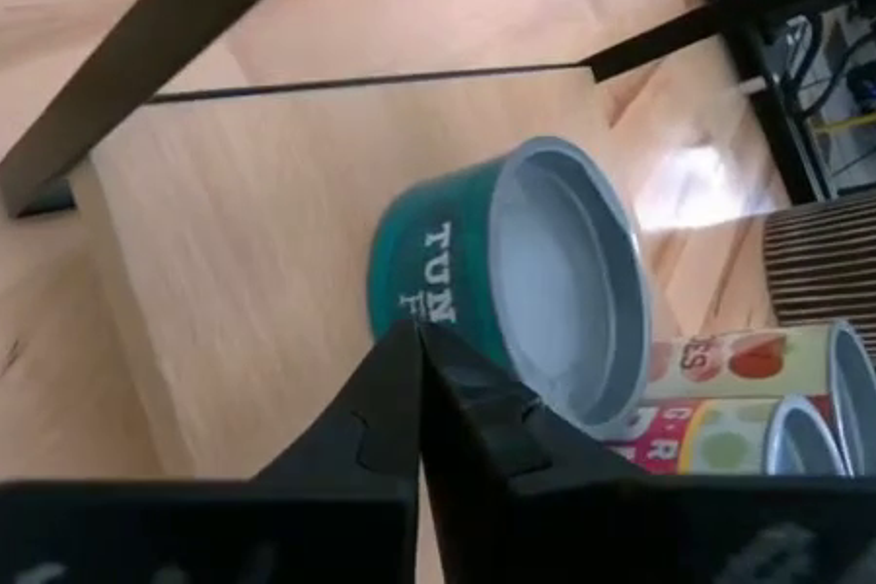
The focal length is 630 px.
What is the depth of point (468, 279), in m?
0.122
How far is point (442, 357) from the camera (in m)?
0.090
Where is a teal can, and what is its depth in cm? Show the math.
Location: (528, 197)
Edges: (391, 202), (646, 319)
Span in pixels = sqrt((646 - 391)^2 + (319 - 202)^2) = 281 px
True span ≈ 6.9 cm
Depth = focal length * true span / span in pixels = 630 * 6.9 / 281 = 15.5 cm
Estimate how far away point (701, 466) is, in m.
0.132
